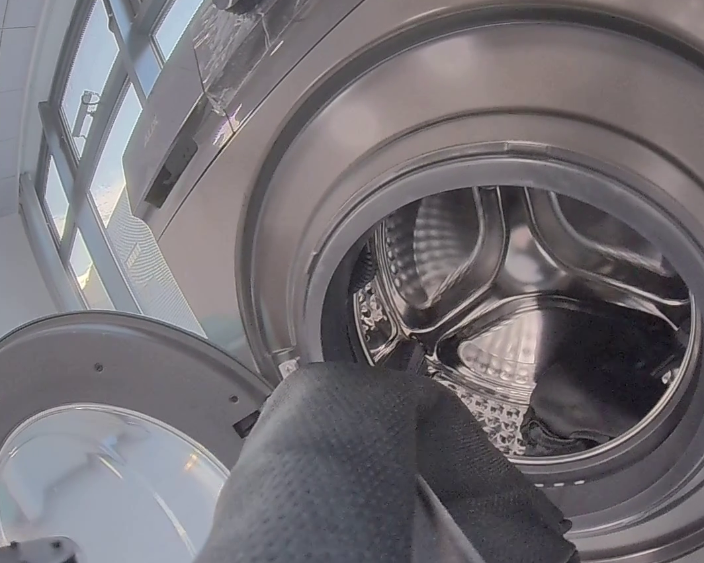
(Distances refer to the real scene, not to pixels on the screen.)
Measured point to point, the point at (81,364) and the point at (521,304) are fifty-three centimetres apart.
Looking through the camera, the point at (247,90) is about twenty-two centimetres away.
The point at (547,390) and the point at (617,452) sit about fourteen centimetres from each other.
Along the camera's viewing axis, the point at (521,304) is forty-six centimetres out.
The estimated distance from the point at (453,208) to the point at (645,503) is forty-two centimetres.
